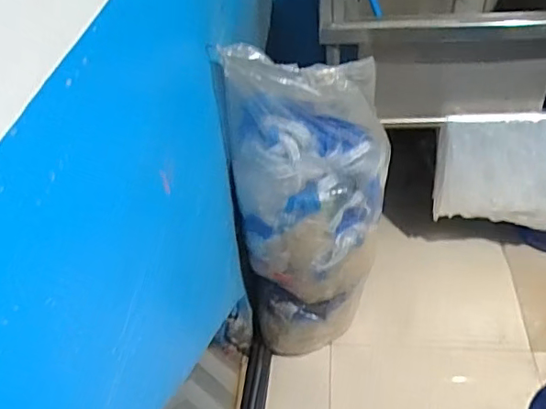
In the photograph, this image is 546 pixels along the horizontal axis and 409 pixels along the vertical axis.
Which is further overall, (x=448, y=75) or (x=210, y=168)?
(x=448, y=75)

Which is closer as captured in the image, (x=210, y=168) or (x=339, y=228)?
(x=210, y=168)

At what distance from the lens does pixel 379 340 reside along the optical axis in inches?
68.44

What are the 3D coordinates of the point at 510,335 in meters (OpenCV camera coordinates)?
(0.712, 0.391, 1.620)

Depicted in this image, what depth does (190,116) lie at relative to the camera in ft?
3.037

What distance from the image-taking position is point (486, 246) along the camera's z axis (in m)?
1.829

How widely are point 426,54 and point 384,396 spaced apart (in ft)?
3.082

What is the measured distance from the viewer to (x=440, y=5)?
1.693 meters

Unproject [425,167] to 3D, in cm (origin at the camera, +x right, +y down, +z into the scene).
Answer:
(53.6, -13.2, 189.9)

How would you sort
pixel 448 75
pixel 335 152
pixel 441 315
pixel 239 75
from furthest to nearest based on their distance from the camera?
pixel 441 315 > pixel 448 75 > pixel 335 152 > pixel 239 75

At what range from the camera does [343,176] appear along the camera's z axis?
1.210m

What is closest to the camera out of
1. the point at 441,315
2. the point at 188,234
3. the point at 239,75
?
the point at 188,234

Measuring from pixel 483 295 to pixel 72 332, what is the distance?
1502 mm

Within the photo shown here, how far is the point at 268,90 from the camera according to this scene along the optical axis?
1055 mm

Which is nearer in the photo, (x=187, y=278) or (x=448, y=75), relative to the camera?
(x=187, y=278)

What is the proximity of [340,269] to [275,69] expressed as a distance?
52.1cm

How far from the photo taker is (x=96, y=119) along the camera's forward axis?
601 millimetres

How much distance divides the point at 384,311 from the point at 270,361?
0.436 m

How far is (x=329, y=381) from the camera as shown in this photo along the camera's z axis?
153.9 cm

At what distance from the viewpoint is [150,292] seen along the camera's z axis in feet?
2.464

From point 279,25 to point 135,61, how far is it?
1.208 m

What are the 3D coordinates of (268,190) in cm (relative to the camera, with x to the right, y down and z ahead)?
(-0.9, -3.1, 117.3)

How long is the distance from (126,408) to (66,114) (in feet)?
1.194
